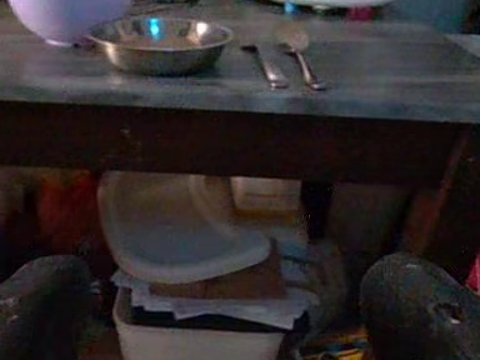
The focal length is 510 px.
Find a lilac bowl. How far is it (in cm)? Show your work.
Location: (60, 1)
Edges: (11, 7), (129, 7)
Apparent size = 129 − 11 = 118 px
Actual size ≈ 12.2 cm
Distance from the camera = focal length × actual size ÷ apparent size = 510 × 12.2 ÷ 118 = 52.7 cm
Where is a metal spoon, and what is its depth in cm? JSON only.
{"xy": [290, 43], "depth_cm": 54.4}
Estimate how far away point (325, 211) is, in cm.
103.8
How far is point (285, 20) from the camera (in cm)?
73.4
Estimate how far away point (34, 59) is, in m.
0.506
